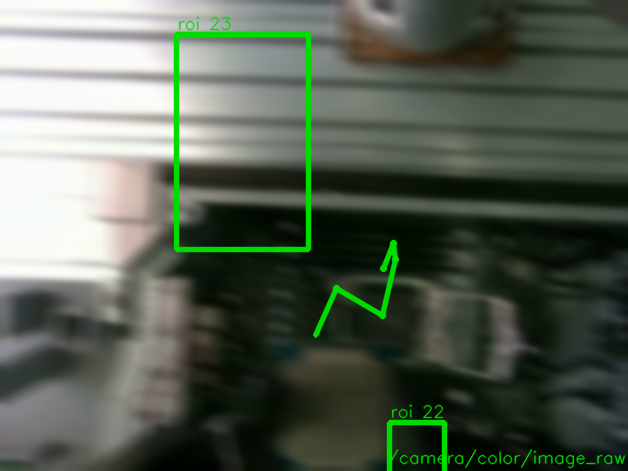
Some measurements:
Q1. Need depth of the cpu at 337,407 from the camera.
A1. about 14.9 centimetres

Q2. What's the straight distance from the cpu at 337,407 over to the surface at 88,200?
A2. about 32.8 centimetres

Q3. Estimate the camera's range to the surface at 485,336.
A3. about 33.8 centimetres

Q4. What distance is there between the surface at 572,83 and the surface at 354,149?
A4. about 21.6 centimetres

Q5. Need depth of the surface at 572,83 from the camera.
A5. about 36.4 centimetres

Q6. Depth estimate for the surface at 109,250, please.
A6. about 36.7 centimetres

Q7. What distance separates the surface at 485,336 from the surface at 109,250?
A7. about 35.3 centimetres

